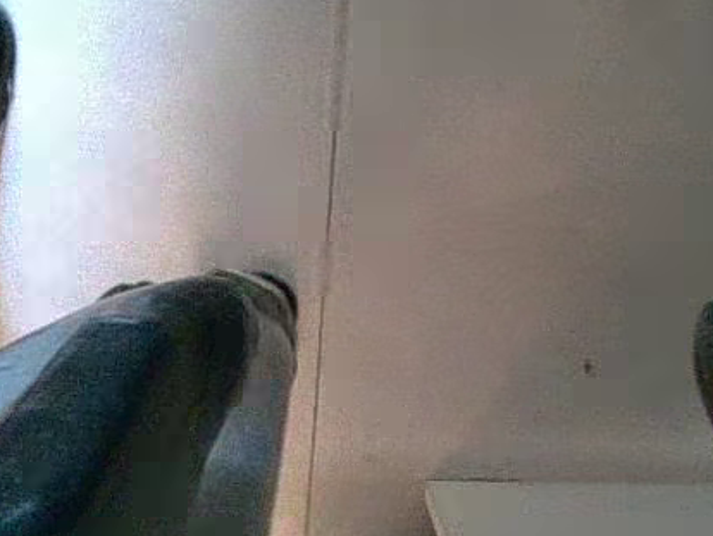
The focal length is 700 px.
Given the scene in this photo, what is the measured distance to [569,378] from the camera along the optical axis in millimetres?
645

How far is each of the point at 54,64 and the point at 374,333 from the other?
0.347 meters

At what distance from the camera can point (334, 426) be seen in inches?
25.32

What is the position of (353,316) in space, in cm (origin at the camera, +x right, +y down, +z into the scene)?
(-0.1, 4.3, 62.7)

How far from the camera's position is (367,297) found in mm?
624

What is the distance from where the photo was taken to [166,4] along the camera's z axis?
22.79 inches

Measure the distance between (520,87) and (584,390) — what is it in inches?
11.32

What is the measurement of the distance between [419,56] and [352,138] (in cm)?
9.1

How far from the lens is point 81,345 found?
0.073m

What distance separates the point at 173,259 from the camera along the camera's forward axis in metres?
0.609

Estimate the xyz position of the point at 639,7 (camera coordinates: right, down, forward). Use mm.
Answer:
(251, -230, 597)

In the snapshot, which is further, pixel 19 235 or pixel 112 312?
pixel 19 235

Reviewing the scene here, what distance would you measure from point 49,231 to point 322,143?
0.787 ft

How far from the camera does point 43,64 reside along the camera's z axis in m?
0.582

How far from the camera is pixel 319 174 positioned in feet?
1.983

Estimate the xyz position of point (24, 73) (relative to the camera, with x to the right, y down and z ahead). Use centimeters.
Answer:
(-26.7, -15.8, 58.3)

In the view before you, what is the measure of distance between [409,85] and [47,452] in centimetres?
56.7

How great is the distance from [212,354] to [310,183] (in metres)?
0.526

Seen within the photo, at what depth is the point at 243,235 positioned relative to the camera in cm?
60.9
